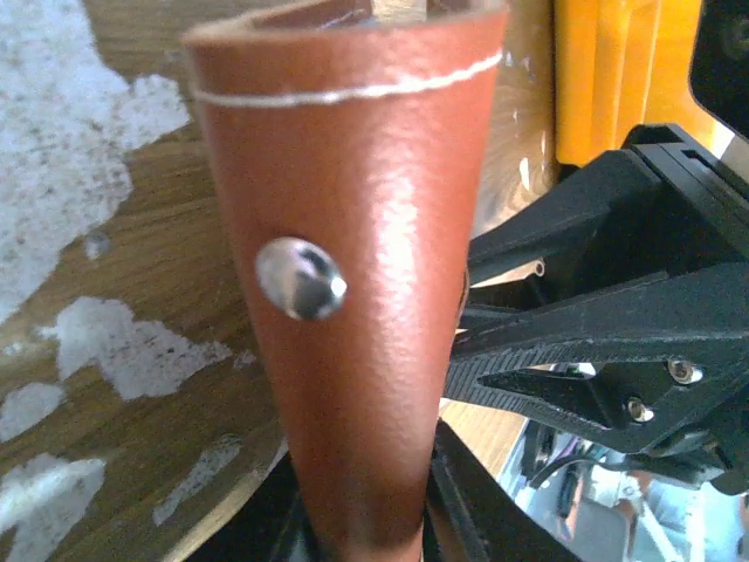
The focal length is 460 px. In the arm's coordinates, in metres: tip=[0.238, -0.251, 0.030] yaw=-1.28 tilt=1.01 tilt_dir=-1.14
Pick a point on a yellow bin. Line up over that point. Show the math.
Yellow bin: pixel (623, 49)
Where the gripper would land: (297, 418)
Error right in the image ≈ 0.174 m
Error up in the image ≈ 0.095 m
Image right, in the arm's axes = (cos(yaw), sin(yaw)) = (cos(-1.28), sin(-1.28)) = (0.287, -0.958)
Image up, in the arm's axes = (-sin(yaw), cos(yaw)) = (0.958, 0.287)
Move = error right * image right + error up * image up = 0.174 * (0.287, -0.958) + 0.095 * (0.958, 0.287) = (0.141, -0.139) m
Target = tip + move = (0.238, -0.251) + (0.141, -0.139) = (0.379, -0.390) m
Distance to move = sqrt(0.141^2 + (-0.139)^2) = 0.198 m
Lined up to begin with (within 0.02 m)? 0.198 >= 0.02, so no
